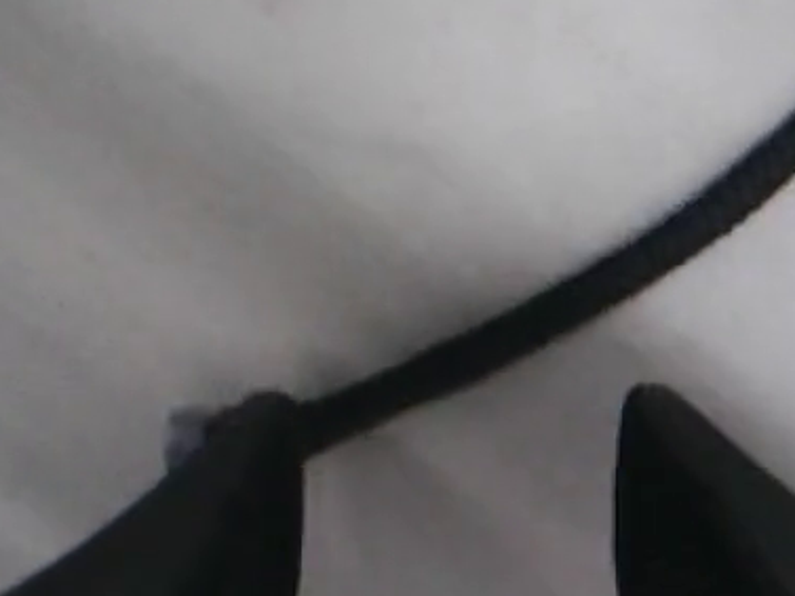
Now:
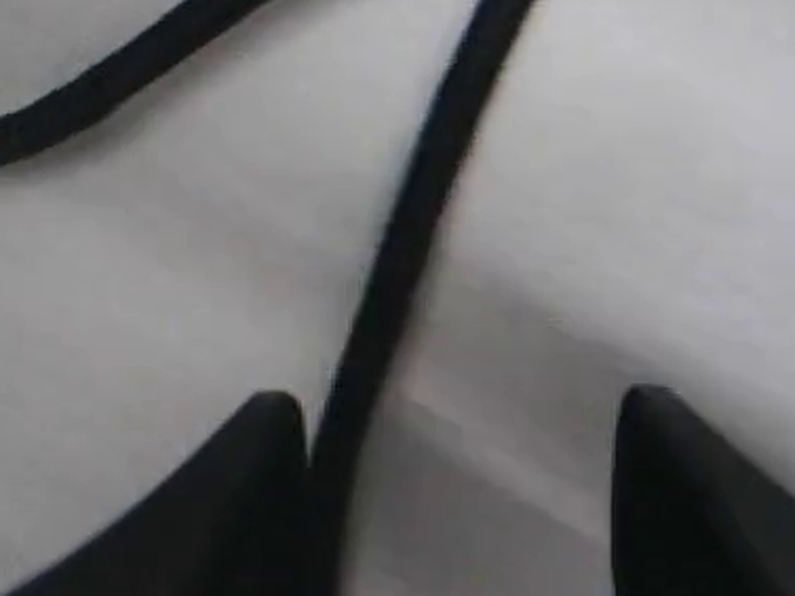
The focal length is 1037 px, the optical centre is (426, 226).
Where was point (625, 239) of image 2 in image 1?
out of view
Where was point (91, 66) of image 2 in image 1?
hidden
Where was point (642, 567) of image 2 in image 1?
on the gripper
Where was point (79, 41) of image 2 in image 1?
hidden
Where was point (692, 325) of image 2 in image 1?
out of view
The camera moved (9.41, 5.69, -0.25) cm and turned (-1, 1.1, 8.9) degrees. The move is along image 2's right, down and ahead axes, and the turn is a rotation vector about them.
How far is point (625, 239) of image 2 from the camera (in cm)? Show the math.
In image 1: out of view, so can't triangulate
Depth by eye ≈ 14.7 cm
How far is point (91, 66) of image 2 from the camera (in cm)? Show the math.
In image 1: hidden, so can't triangulate
Depth by eye ≈ 15.2 cm
